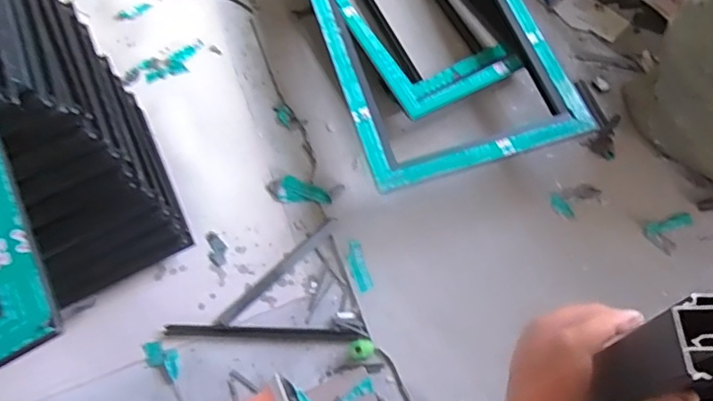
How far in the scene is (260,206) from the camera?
155.3cm

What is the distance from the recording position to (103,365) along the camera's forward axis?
1.414 m

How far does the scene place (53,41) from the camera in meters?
1.057

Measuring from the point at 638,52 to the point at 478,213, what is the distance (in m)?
0.784

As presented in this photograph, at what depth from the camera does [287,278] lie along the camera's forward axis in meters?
1.469

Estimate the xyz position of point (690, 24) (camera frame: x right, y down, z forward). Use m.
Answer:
(0.784, -0.413, 1.249)

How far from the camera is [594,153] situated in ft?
5.175

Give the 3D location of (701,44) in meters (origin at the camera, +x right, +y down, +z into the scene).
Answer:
(0.786, -0.355, 1.211)

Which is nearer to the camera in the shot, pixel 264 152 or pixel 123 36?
pixel 264 152

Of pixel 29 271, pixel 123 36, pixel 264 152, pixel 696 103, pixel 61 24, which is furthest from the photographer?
pixel 123 36

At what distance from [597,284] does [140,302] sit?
121.1 cm

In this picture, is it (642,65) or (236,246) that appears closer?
(236,246)

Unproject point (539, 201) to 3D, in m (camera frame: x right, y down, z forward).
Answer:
(0.512, 0.002, 1.521)

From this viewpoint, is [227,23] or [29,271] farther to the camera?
[227,23]

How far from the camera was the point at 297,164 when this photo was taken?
1.607m

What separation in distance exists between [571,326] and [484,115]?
1.470m

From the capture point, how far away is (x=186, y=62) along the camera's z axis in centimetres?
179.3

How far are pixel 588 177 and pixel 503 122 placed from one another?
29.7cm

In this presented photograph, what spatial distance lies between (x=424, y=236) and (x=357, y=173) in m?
0.261

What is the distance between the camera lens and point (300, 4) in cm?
185.6

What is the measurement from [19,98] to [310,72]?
0.979 m

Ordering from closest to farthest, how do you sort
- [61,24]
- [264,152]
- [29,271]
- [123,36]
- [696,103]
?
[29,271], [61,24], [696,103], [264,152], [123,36]

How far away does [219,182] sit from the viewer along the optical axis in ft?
5.121
